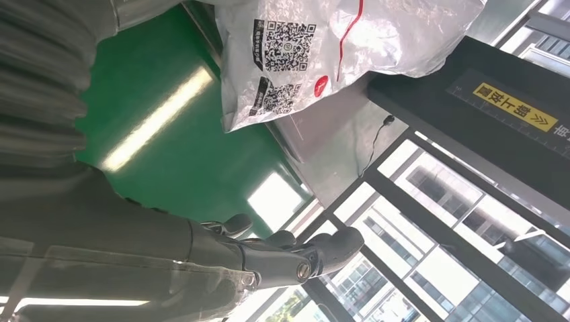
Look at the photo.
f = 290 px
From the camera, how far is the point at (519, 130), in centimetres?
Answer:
Roughly 30.8 centimetres from the viewpoint.
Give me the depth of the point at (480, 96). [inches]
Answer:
Roughly 13.2 inches.
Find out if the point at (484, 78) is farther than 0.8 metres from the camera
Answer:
no
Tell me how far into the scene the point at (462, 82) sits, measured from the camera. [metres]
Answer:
Close to 0.348 metres.
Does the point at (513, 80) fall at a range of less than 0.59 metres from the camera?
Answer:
yes
